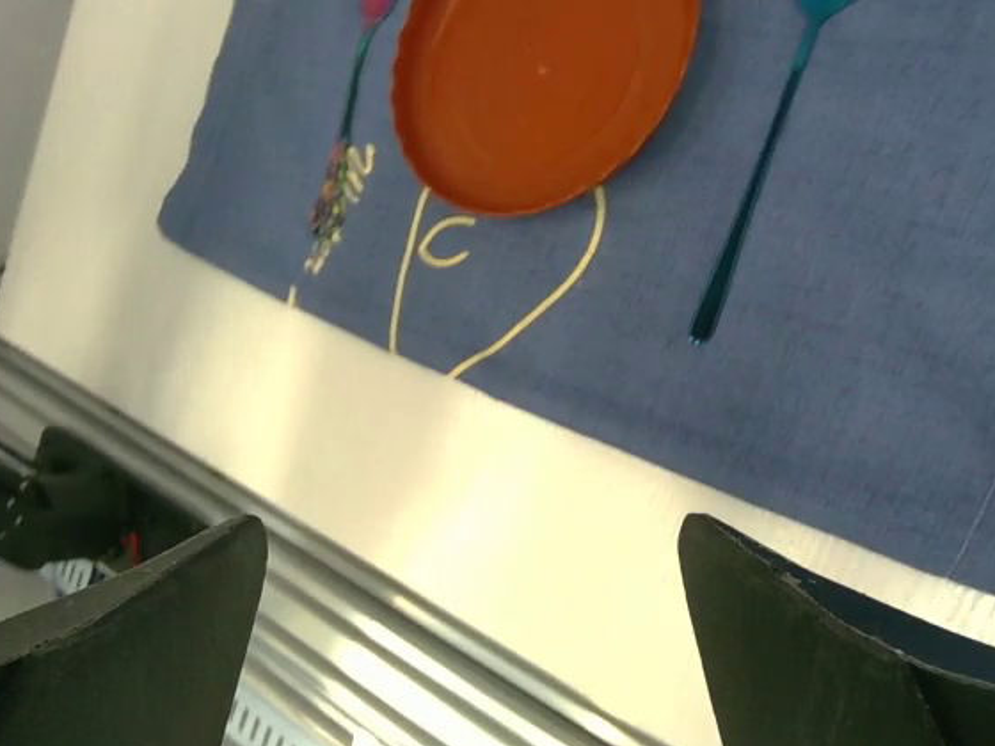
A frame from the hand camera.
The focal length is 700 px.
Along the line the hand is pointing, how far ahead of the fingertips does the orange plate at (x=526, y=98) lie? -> 29.9 cm
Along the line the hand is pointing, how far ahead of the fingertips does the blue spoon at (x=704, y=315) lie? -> 17.5 cm
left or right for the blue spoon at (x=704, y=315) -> right
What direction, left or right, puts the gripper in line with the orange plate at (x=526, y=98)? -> right
